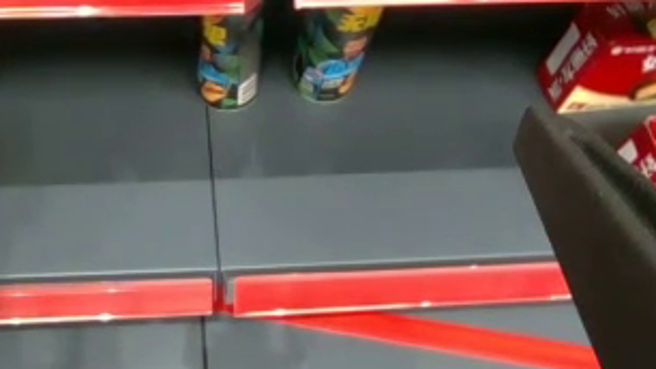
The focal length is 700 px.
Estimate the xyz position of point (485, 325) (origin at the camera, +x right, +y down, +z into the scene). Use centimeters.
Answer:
(20.5, 18.6, 99.9)

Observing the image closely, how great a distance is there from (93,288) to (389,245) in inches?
10.12

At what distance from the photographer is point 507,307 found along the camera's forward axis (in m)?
1.012

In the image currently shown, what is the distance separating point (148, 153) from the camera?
62.8 centimetres

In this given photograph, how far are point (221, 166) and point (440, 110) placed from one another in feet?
0.733

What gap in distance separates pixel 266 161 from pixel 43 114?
217mm

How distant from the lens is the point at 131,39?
683 millimetres

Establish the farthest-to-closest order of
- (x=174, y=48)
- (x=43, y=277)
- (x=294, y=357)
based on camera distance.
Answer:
(x=294, y=357) → (x=174, y=48) → (x=43, y=277)

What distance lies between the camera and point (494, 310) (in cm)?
101.0

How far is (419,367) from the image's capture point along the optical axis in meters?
0.960

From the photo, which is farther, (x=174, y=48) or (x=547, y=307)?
(x=547, y=307)

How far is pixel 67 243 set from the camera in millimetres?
578

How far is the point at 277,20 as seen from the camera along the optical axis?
717mm

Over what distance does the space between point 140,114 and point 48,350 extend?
0.420 metres

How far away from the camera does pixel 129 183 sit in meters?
0.612

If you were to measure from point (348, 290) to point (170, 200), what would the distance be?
0.176 meters

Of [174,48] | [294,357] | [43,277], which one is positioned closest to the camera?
[43,277]

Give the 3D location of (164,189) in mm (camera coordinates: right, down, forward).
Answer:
(-147, 5, 615)

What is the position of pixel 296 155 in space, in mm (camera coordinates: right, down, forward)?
(-30, -28, 657)

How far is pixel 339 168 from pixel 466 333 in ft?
1.404

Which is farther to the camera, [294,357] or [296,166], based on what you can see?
[294,357]

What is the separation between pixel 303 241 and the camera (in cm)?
61.8

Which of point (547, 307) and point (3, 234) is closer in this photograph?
point (3, 234)
